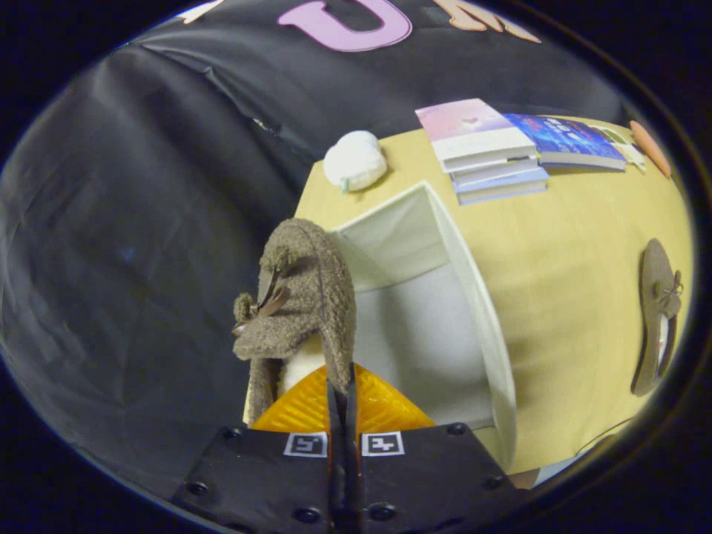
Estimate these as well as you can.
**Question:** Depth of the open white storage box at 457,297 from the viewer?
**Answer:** Approx. 29.6 cm

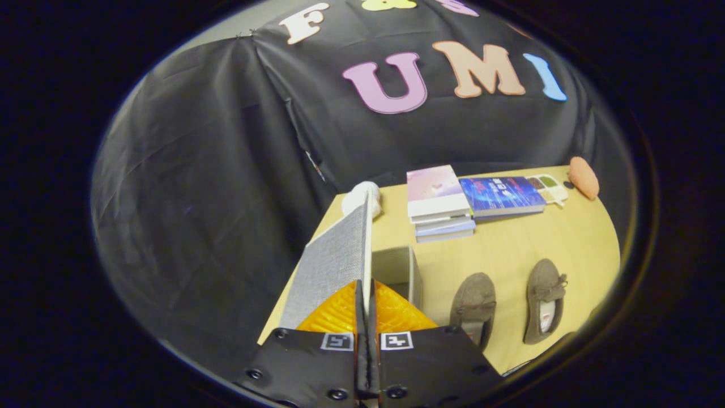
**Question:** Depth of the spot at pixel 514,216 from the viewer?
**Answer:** Approx. 41.7 cm

